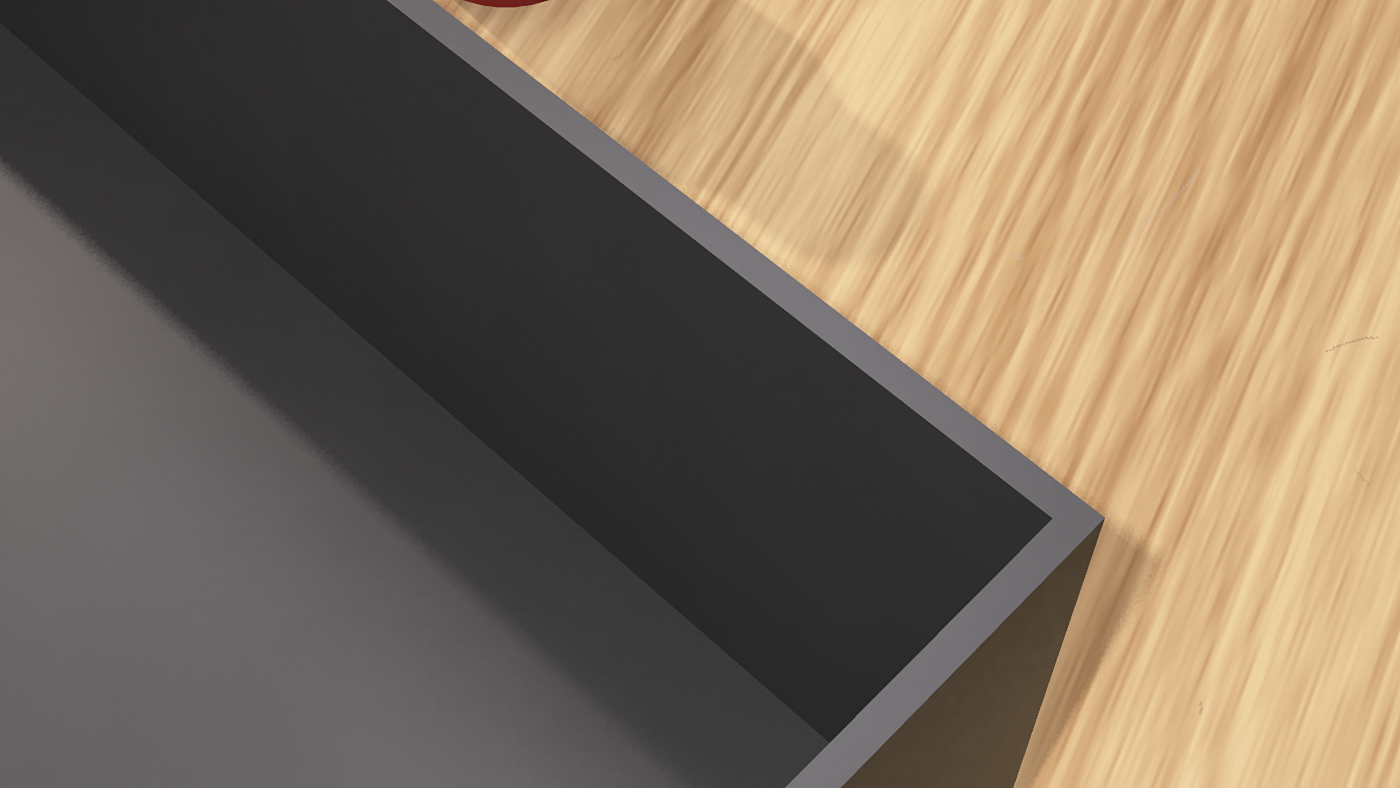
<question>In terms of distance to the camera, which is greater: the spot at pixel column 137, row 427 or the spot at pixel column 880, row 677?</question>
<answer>spot at pixel column 137, row 427</answer>
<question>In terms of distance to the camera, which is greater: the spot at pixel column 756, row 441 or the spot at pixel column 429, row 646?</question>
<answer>spot at pixel column 429, row 646</answer>
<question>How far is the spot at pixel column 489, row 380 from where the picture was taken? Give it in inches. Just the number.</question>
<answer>15</answer>
